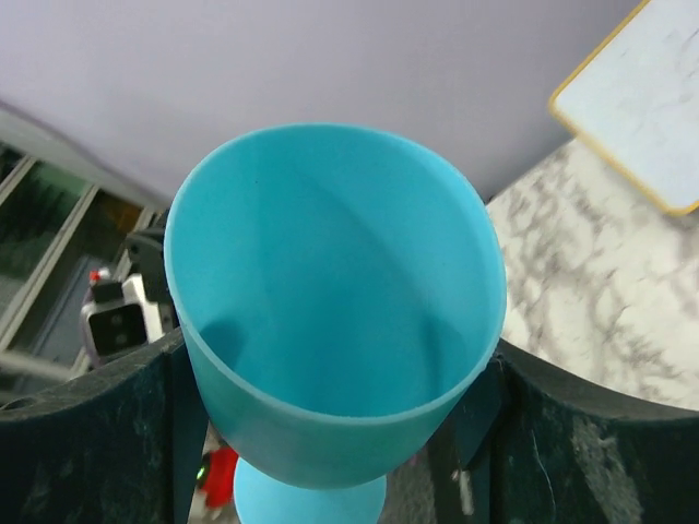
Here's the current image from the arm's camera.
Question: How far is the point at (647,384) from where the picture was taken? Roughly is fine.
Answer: 45 cm

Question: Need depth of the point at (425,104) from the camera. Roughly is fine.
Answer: 67 cm

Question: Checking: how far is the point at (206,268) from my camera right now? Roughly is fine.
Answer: 12 cm

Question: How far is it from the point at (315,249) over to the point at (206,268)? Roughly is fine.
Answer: 4 cm

